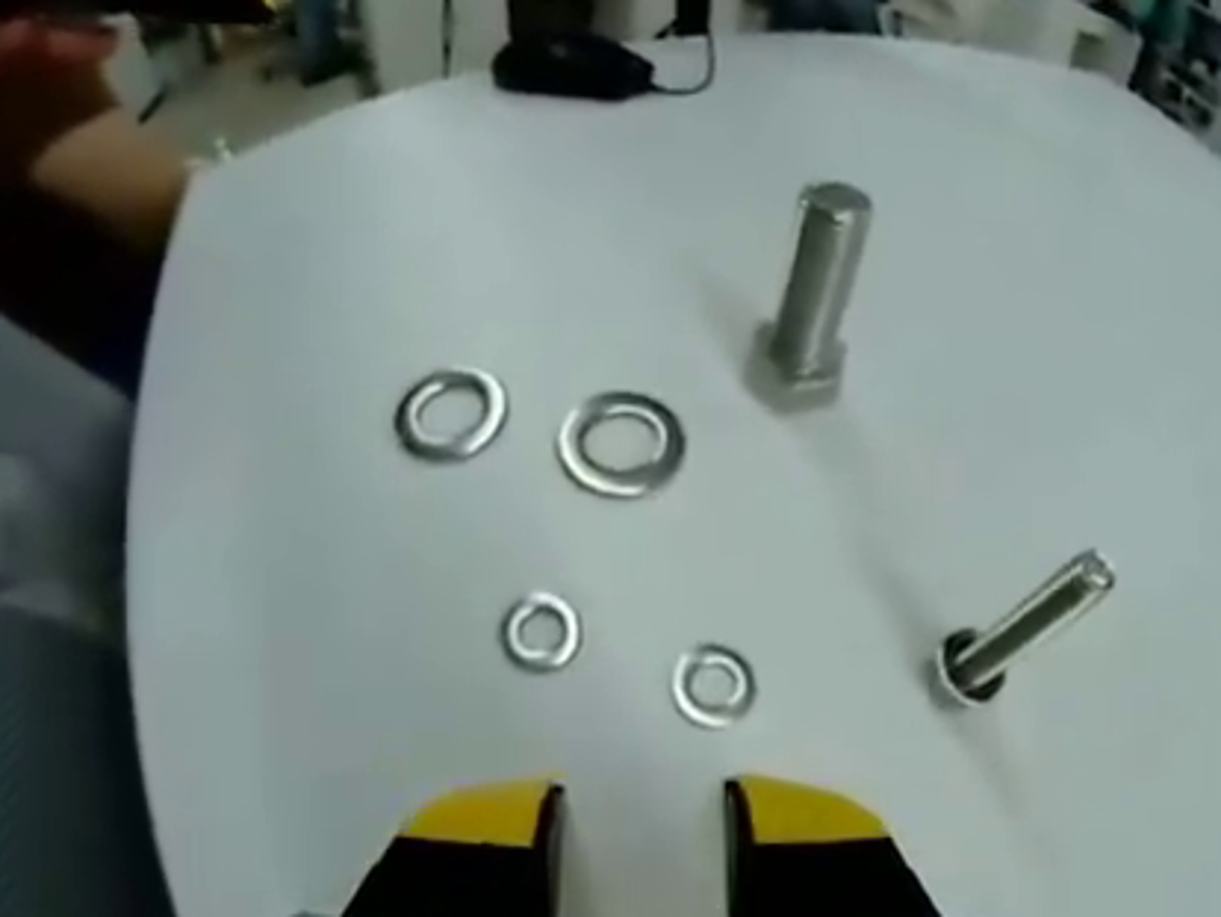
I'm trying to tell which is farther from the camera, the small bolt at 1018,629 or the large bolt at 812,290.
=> The large bolt.
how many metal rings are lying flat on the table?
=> four rings
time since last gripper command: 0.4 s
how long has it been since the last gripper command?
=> it's been 0.4 s since the last gripper command.
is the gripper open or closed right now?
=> it's open
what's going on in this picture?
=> a gripper with yellow and black fingers is over a white table with metal washers and bolts on it, and there's a black object with a cable at the far edge.
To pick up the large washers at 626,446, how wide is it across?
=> 36 millimetres.
